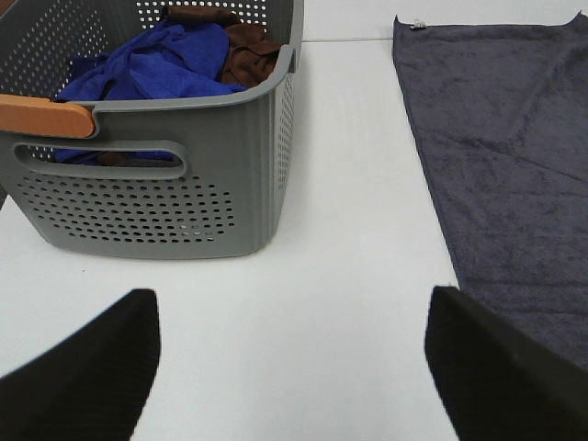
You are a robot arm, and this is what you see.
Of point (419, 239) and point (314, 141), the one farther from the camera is point (314, 141).
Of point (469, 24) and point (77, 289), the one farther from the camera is point (469, 24).
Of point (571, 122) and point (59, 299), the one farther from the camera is point (571, 122).
